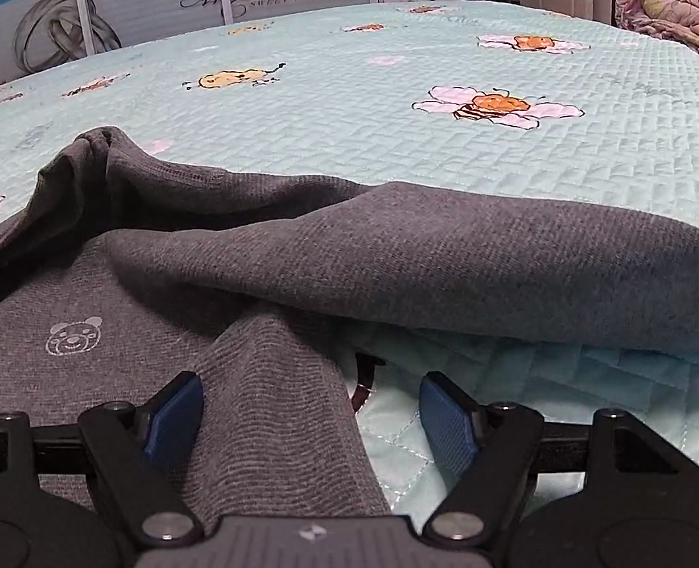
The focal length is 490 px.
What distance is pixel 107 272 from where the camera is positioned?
18.4cm

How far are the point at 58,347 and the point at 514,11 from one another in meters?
1.18

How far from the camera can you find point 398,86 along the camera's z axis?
47.6cm

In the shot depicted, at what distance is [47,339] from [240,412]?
0.09m

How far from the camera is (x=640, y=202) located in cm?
24.2

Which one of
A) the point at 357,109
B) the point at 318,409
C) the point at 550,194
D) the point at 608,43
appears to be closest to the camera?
the point at 318,409

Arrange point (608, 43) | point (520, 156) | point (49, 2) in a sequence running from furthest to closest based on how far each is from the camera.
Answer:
point (49, 2) > point (608, 43) > point (520, 156)

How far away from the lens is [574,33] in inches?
29.59

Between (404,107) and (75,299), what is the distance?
1.064 feet

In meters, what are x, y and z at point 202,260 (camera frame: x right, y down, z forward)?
(-0.048, -0.007, 0.155)

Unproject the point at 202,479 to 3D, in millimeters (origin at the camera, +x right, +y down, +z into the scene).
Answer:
(-35, 48, 110)

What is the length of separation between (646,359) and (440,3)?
134.2cm

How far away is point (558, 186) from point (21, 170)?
1.519 feet

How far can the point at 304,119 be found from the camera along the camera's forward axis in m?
0.40

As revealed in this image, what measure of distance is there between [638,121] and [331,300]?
36.4cm

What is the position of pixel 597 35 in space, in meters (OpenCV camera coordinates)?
(0.466, -0.449, 0.741)

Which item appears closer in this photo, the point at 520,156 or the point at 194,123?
the point at 520,156

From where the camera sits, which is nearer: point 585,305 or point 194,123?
point 585,305

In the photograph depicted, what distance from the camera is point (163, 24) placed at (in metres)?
1.88

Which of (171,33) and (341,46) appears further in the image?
(171,33)

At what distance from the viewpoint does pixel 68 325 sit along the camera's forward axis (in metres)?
0.16

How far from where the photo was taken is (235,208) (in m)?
0.18

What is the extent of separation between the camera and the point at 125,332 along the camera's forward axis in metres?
0.16
